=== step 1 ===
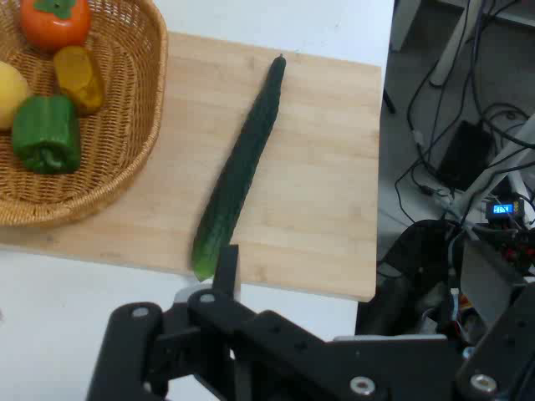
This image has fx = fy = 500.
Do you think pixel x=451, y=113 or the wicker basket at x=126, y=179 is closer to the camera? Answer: wicker basket at x=126, y=179
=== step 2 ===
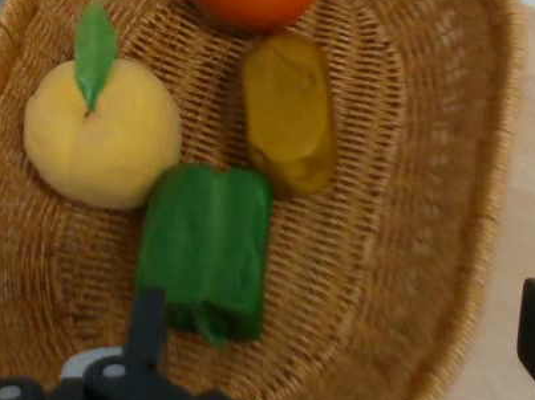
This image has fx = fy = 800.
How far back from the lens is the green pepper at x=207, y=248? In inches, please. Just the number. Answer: 14.7
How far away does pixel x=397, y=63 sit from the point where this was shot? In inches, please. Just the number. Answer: 19.0
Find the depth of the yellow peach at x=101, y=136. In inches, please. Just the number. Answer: 15.3
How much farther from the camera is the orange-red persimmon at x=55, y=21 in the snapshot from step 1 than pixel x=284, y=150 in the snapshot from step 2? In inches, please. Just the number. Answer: 9.0
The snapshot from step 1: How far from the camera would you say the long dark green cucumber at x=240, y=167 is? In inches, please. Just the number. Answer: 23.9
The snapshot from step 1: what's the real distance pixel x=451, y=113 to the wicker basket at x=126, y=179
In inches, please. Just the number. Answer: 57.5
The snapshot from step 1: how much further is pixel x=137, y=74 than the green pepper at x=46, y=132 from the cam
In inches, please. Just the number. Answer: 5.2
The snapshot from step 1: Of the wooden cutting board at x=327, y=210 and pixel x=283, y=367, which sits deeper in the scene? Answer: wooden cutting board at x=327, y=210
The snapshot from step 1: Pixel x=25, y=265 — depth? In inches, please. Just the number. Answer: 21.8
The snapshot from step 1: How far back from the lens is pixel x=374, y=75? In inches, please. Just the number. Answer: 29.3
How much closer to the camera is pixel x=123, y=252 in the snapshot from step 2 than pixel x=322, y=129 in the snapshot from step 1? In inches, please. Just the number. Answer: 9.8
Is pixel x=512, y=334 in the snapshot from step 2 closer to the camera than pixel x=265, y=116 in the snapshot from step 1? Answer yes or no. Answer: Yes.
